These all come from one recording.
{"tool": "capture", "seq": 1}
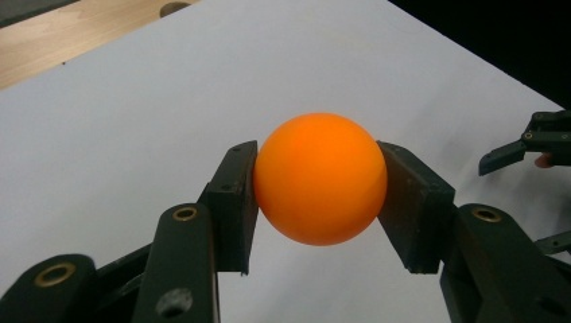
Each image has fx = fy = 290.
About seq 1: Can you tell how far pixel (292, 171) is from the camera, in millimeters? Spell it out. eighty-three millimetres
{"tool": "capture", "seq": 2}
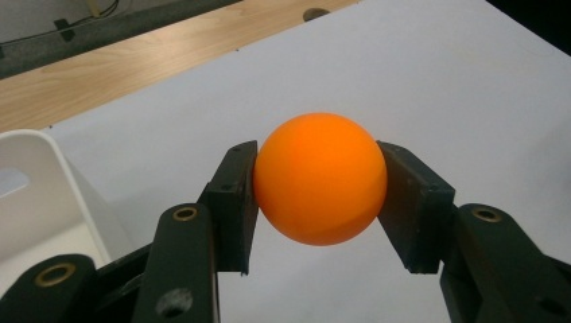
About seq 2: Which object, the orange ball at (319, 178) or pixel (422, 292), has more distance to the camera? pixel (422, 292)
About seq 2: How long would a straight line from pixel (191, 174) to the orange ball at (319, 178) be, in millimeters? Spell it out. two hundred five millimetres
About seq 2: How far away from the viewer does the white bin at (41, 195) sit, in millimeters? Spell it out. one hundred ninety-one millimetres
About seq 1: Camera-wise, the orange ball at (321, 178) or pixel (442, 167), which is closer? the orange ball at (321, 178)
